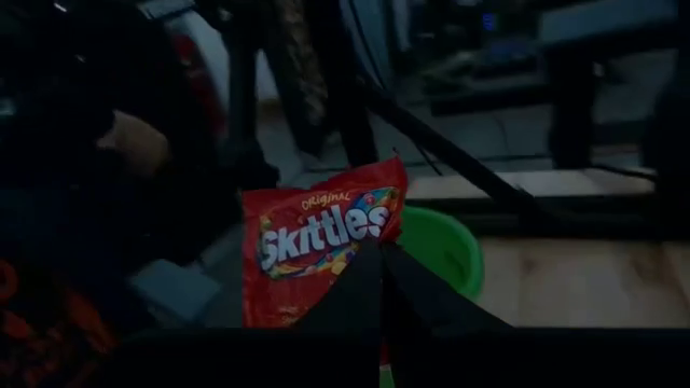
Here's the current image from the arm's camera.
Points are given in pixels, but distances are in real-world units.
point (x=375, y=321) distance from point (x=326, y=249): 6 cm
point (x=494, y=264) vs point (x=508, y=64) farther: point (x=508, y=64)
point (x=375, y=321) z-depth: 6 cm
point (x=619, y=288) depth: 35 cm
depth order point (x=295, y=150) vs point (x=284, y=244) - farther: point (x=295, y=150)
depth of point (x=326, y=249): 12 cm
